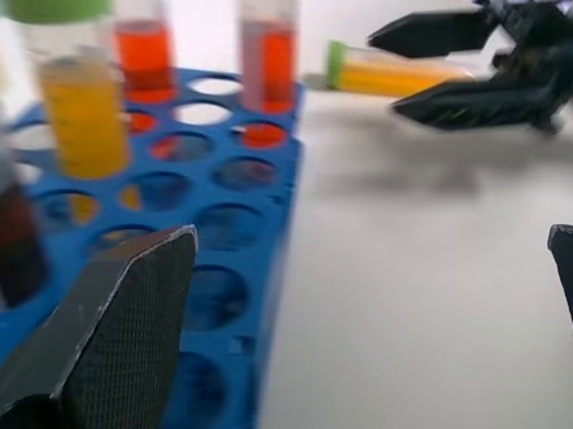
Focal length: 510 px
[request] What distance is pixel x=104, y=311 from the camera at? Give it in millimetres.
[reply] 67 mm
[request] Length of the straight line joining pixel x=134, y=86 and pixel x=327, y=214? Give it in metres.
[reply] 0.122 m
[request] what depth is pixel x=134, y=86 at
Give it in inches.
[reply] 10.8 in
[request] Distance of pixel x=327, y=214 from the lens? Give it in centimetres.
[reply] 27.4 cm
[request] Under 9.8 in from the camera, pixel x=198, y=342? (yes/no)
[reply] Yes
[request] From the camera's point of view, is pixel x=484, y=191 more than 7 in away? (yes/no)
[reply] Yes
